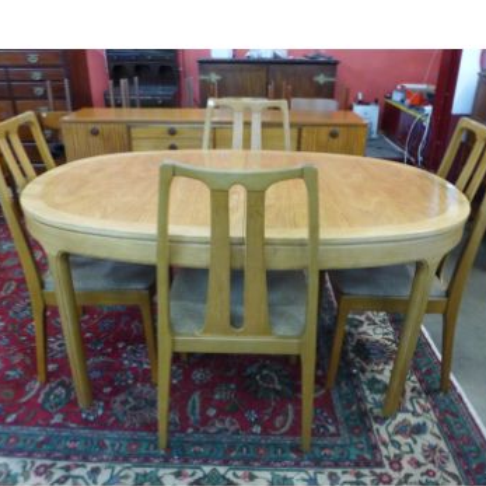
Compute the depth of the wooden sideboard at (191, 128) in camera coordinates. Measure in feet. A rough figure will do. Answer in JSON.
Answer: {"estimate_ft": 11}
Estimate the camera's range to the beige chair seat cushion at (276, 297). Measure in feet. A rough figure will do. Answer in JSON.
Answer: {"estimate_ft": 7}
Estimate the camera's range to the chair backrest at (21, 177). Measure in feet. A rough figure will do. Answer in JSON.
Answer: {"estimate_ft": 7}
